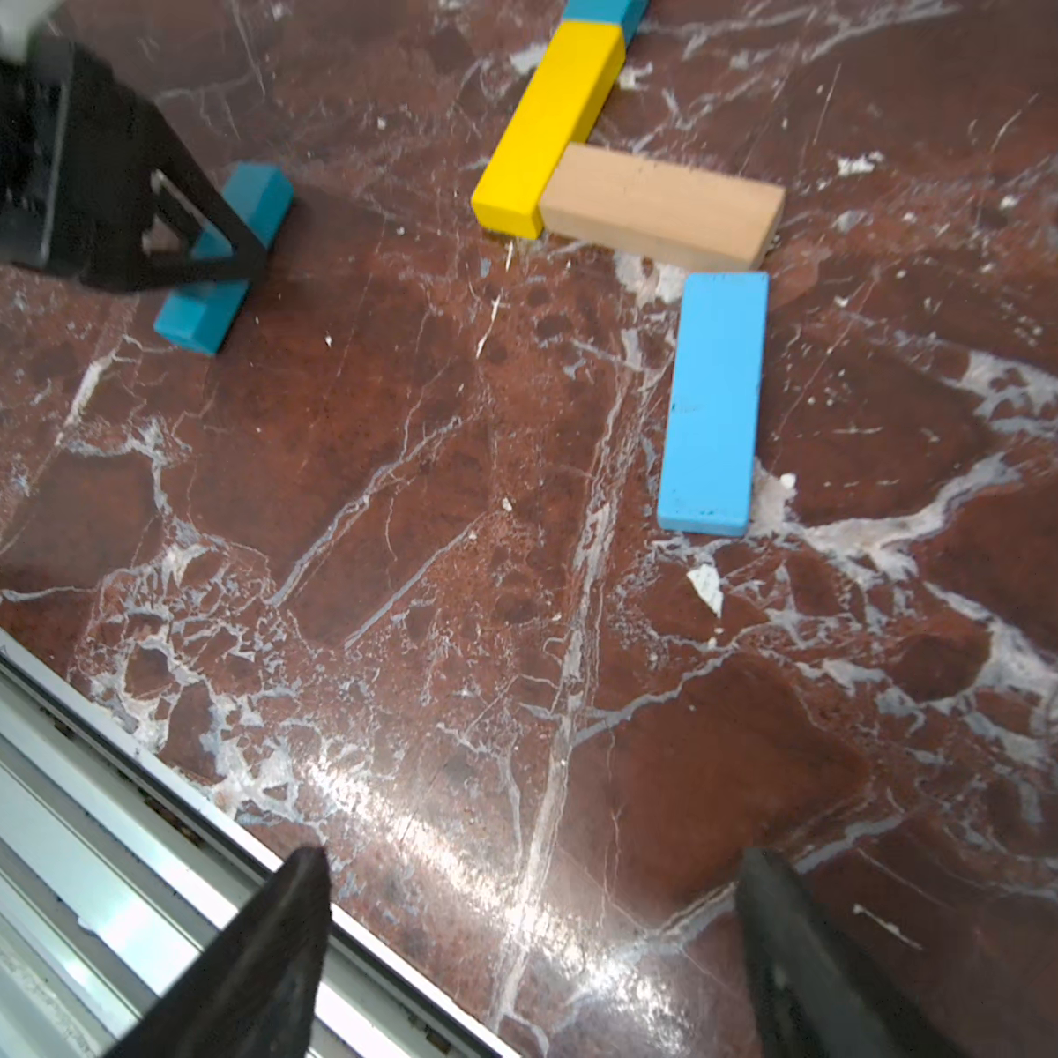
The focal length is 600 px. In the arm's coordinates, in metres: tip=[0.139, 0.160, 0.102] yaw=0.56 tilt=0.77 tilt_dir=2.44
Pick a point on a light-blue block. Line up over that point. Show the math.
Light-blue block: pixel (721, 328)
Going straight down, the gripper lands at: (624, 787)
Offset right in the picture ≈ 0.040 m
Offset up in the picture ≈ 0.143 m
Picture right, in the arm's axes = (cos(yaw), sin(yaw)) = (cos(0.56), sin(0.56)) = (0.847, 0.531)
Picture up, in the arm's axes = (-sin(yaw), cos(yaw)) = (-0.531, 0.847)
Move = offset right · picture right + offset up · picture up = 0.040 · (0.847, 0.531) + 0.143 · (-0.531, 0.847) = (-0.042, 0.142) m
New position = tip + move = (0.139, 0.160) + (-0.042, 0.142) = (0.097, 0.302) m
Distance to move = √((-0.042)² + 0.142²) = 0.148 m
Lined up before the move (within 0.02 m)? 0.148 ≥ 0.02, so no
